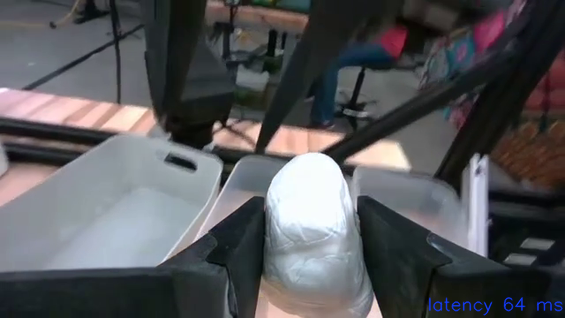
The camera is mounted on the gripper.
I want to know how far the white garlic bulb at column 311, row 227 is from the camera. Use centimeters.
Close to 9 centimeters.
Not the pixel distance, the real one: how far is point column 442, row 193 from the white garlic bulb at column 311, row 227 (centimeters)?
Close to 34 centimeters.
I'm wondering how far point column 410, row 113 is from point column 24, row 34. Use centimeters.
348 centimeters or so.
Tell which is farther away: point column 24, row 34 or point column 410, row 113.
My answer is point column 24, row 34.
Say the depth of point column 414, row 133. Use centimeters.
237 centimeters or so.
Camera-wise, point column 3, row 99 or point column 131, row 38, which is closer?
Point column 3, row 99 is closer to the camera.
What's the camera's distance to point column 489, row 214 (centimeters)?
The camera is 43 centimeters from point column 489, row 214.
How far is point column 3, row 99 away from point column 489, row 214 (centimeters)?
Around 82 centimeters.
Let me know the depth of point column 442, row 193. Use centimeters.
About 37 centimeters from the camera.
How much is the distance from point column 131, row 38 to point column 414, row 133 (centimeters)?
Approximately 291 centimeters.
